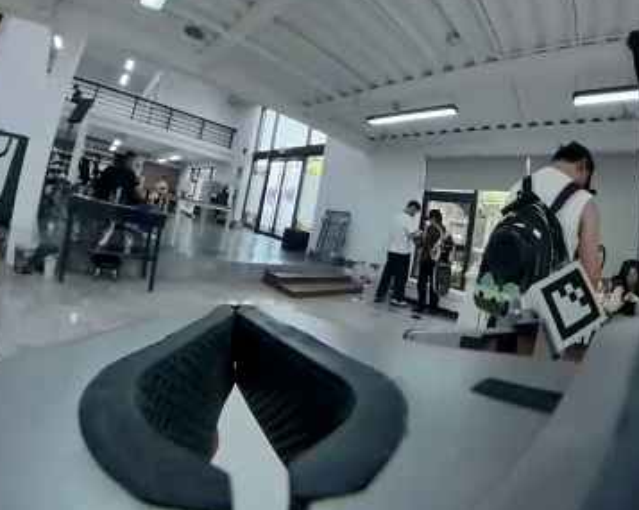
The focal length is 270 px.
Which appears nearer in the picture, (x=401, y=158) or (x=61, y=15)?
(x=61, y=15)

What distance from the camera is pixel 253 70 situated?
296.6cm

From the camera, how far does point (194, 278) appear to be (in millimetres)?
3494

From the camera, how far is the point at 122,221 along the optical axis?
223.9 cm

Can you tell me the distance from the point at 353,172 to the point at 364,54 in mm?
3443

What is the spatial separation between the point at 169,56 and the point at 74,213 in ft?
7.205

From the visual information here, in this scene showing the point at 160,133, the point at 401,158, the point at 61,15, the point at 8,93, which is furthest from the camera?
the point at 401,158

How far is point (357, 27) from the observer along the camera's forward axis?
6.677ft

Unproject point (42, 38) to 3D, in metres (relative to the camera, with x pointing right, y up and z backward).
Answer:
(-3.493, 2.633, -1.495)

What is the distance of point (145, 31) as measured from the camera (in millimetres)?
1940

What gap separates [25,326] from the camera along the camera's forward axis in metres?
1.221

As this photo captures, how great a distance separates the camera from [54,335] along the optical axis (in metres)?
1.331

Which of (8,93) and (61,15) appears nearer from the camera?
(61,15)

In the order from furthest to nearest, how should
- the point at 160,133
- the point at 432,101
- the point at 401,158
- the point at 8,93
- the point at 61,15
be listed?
the point at 401,158 > the point at 160,133 > the point at 432,101 > the point at 8,93 > the point at 61,15

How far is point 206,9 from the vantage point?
1725 mm

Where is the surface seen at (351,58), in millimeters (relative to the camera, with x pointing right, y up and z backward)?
(491, 2137, -2577)

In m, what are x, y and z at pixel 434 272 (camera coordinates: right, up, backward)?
(1.835, -0.332, -4.565)

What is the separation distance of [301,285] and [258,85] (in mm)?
3136

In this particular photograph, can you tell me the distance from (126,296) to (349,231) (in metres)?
4.592

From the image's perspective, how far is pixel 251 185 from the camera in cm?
561.8

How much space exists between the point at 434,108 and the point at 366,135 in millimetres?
2576

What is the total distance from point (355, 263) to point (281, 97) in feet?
11.682

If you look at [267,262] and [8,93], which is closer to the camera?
[8,93]
